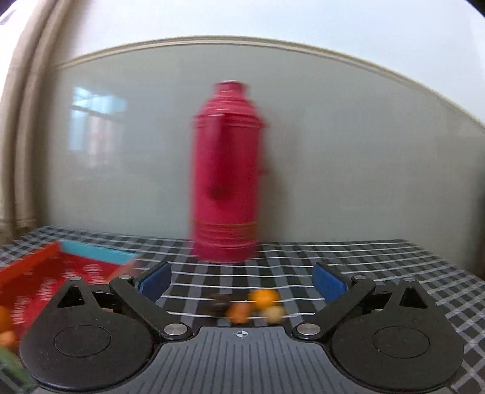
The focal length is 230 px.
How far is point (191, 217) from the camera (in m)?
0.450
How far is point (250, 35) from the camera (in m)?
0.493
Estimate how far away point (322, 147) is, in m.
0.542
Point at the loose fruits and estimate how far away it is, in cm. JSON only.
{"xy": [263, 298], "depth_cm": 27.0}
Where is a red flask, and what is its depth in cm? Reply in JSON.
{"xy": [229, 175], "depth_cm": 39.0}
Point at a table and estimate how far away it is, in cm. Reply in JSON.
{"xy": [379, 258], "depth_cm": 45.6}
